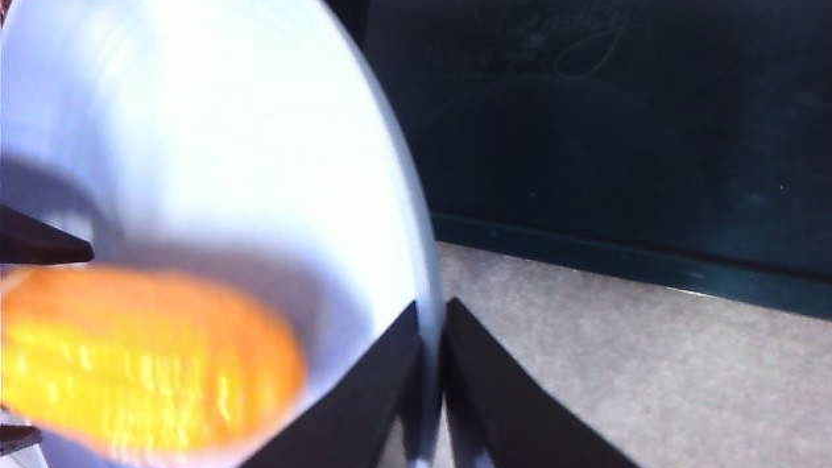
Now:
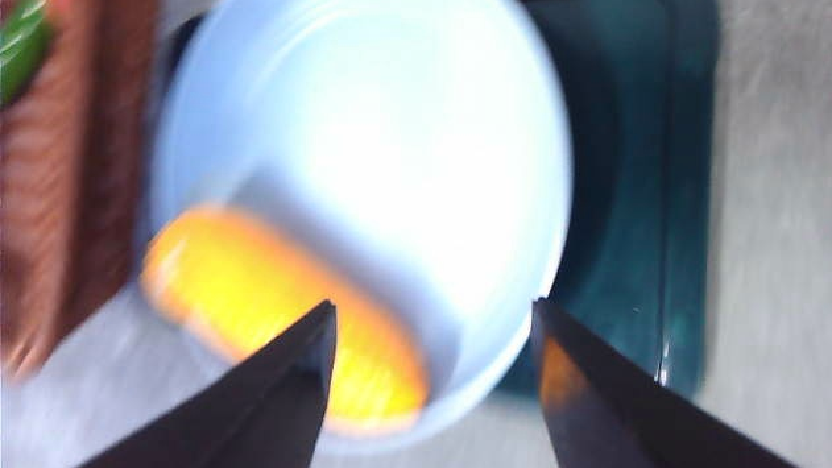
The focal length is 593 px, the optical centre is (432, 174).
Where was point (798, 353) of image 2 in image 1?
out of view
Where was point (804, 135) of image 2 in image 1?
out of view
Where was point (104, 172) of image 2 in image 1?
hidden
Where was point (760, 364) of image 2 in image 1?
out of view
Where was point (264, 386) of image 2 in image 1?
on the gripper
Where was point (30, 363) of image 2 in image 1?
hidden
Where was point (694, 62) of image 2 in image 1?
out of view
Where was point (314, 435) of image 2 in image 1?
on the gripper
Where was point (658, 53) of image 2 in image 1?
out of view
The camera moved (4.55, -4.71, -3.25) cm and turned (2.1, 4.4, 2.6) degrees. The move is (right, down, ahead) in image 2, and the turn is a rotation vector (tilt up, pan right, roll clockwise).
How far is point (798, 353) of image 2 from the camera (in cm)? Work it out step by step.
Match in image 1: out of view, so can't triangulate
Depth ≈ 17.6 cm
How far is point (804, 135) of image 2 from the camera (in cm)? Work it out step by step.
Match in image 1: out of view, so can't triangulate
Depth ≈ 17.6 cm
